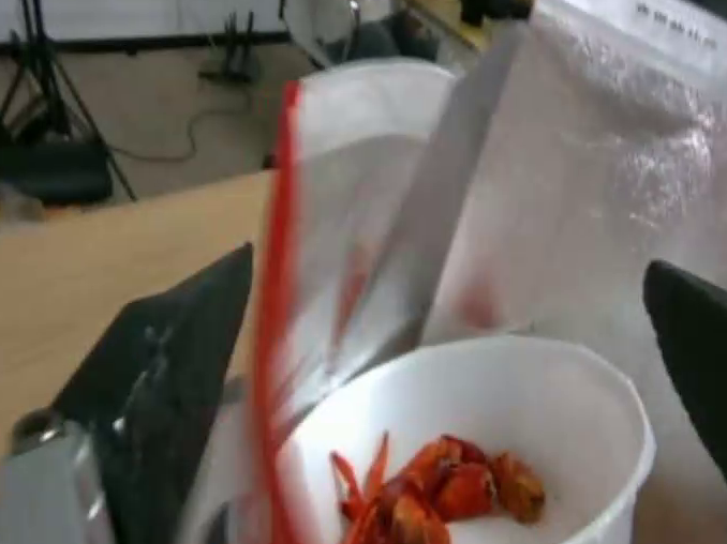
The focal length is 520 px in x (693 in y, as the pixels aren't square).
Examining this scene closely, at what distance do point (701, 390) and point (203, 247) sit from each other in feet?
1.852

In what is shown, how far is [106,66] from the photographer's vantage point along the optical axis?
261.6 centimetres

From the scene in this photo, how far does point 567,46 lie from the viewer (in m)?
0.298

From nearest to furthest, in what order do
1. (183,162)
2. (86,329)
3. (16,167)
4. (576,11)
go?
(576,11) < (86,329) < (16,167) < (183,162)

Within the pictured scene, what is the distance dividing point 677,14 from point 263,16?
3.060 metres

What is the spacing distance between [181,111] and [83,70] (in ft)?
1.670

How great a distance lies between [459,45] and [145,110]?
1.635 m

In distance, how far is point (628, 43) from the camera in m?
0.293

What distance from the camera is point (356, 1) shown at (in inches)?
70.57

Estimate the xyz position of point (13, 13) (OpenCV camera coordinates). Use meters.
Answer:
(-1.536, -0.856, 2.404)

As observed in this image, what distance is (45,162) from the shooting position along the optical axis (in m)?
1.854

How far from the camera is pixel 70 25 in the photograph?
2.556m

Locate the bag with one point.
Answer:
[708,191]

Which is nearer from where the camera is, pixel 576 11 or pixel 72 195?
pixel 576 11

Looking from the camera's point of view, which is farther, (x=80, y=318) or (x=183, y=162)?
(x=183, y=162)

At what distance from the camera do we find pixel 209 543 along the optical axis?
0.379 m

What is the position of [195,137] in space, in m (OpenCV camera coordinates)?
(-0.738, -0.449, 2.375)

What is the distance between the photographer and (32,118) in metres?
2.042
